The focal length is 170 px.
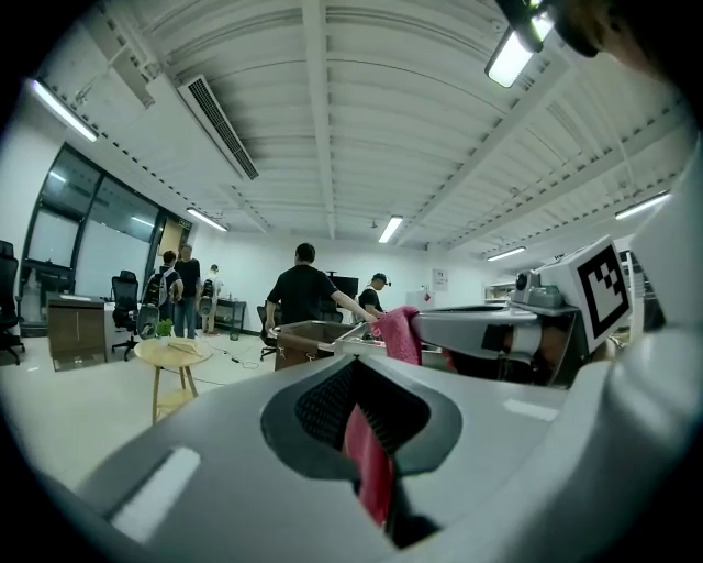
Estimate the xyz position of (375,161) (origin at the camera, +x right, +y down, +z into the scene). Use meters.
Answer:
(0.341, -1.588, 2.159)

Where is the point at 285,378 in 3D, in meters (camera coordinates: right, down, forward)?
(-0.033, 0.055, 0.072)

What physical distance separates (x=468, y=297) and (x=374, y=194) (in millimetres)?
3828

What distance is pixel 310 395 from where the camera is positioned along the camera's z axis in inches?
2.56

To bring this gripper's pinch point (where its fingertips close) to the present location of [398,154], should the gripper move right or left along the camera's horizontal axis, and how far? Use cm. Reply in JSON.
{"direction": "right", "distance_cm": 63.7}

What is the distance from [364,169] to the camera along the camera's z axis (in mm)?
2334

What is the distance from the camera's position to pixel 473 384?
2.37 inches

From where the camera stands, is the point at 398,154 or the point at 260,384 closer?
the point at 260,384

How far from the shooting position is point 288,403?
0.055 m

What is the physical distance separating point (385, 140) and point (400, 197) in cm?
119.8

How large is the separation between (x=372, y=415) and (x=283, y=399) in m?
0.061

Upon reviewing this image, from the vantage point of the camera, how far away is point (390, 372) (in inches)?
3.18

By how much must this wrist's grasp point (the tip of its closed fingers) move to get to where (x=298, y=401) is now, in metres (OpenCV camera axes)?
(-0.030, 0.002, -0.052)

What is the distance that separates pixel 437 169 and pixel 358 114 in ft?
4.597

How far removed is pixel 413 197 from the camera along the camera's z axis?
2818mm

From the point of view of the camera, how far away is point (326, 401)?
7.5cm

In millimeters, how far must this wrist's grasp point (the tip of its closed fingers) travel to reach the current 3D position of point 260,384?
68

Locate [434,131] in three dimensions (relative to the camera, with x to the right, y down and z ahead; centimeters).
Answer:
(101.3, -170.1, 156.0)

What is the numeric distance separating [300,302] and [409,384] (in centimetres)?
139.9

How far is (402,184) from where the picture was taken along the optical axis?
2.535 meters

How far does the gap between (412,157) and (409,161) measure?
75 mm

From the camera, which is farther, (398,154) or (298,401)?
(398,154)

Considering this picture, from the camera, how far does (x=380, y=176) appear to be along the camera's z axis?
2434 mm
